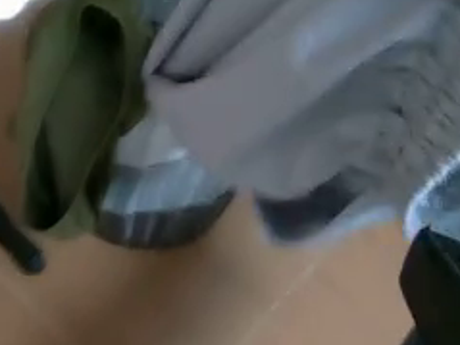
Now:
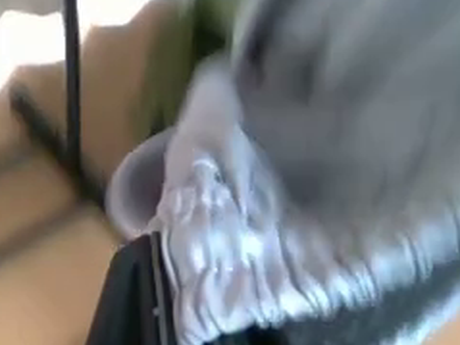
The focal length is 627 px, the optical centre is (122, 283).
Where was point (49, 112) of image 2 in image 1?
out of view
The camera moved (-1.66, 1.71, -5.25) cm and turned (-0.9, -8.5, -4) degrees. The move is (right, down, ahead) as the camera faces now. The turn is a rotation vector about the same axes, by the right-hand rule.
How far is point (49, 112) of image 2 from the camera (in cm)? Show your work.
Match in image 1: out of view, so can't triangulate
Depth ≈ 115.8 cm
